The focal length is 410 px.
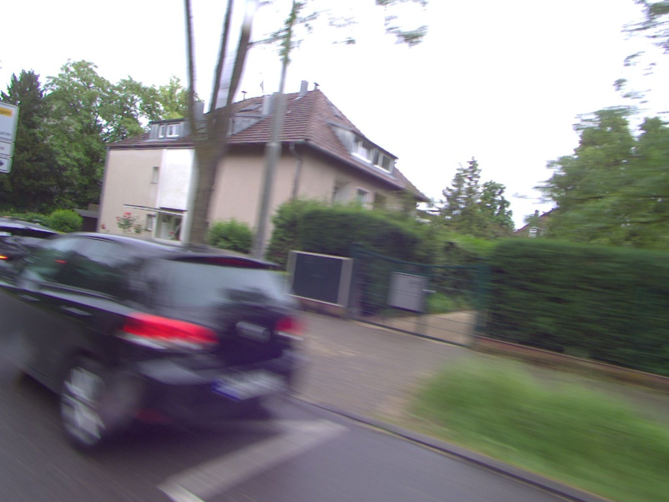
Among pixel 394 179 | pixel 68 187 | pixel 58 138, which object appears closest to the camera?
pixel 394 179

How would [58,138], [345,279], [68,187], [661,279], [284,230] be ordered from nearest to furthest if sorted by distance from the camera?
1. [661,279]
2. [345,279]
3. [284,230]
4. [58,138]
5. [68,187]

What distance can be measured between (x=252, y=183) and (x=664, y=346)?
1728 cm

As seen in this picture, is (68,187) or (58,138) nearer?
(58,138)

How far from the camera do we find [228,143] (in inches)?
288

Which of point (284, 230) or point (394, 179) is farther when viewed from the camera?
point (394, 179)

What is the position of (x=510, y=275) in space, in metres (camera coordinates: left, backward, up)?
(-3.30, -7.55, -0.44)

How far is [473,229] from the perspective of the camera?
82.5ft

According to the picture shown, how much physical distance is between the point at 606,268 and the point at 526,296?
4.43 feet

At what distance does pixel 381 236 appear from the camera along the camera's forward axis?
9.78 metres

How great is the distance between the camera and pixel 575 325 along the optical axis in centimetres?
689

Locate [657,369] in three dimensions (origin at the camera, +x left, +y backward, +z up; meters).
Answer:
(-5.21, -6.35, -1.83)

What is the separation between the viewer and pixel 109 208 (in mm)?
26869

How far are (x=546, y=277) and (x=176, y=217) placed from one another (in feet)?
66.3

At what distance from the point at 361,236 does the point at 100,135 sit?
33.8 metres

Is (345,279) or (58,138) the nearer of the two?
(345,279)

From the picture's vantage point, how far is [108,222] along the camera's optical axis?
26.8 metres

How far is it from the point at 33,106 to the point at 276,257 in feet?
91.9

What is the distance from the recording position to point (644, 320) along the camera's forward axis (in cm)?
633

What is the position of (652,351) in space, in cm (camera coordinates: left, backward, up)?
(-513, -636, -155)

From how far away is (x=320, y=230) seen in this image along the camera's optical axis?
35.1 ft

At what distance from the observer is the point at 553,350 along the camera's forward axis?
23.2 ft

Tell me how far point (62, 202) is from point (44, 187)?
6.04 feet
